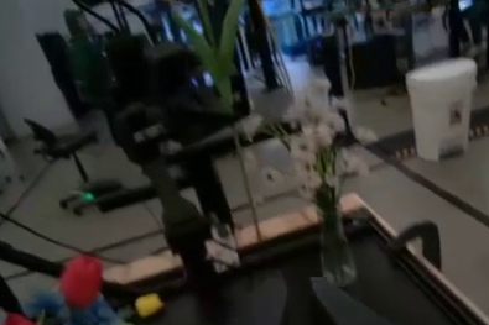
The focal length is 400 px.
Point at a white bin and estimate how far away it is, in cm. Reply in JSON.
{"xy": [440, 84], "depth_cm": 263.2}
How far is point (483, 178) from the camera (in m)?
2.560
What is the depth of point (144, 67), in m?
0.489
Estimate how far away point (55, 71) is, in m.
5.446
